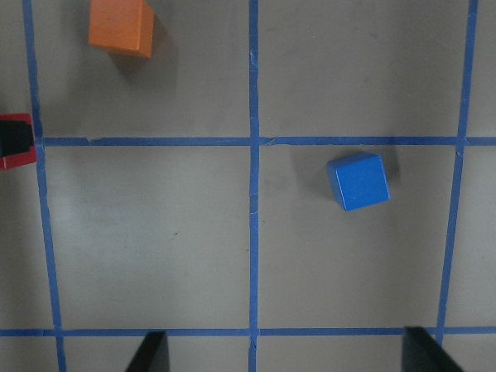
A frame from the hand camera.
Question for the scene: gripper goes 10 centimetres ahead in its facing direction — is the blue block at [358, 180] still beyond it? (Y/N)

Y

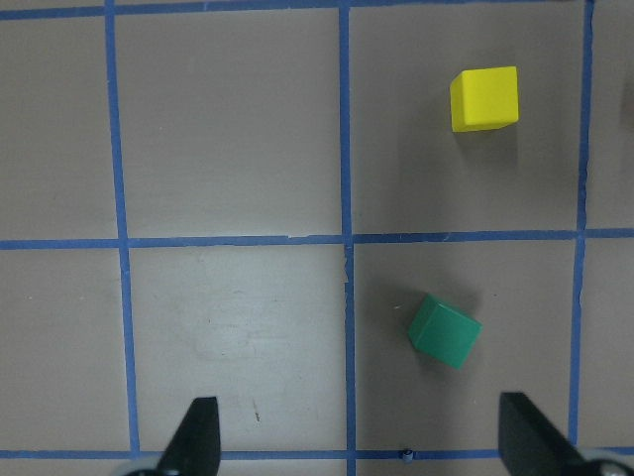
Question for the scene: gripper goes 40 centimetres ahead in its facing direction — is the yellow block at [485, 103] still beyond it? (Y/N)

N

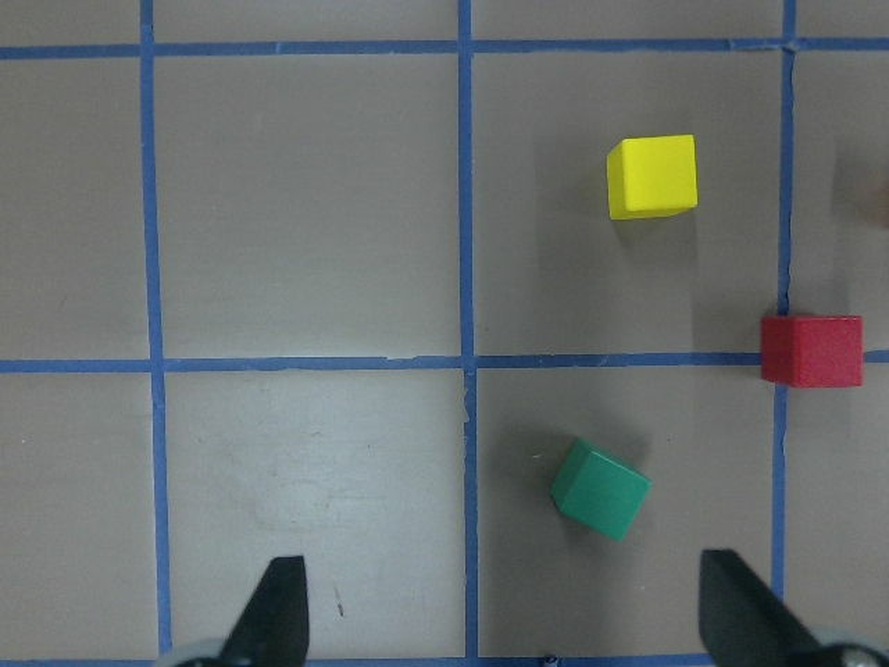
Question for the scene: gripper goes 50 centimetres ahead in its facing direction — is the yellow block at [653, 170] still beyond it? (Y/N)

N

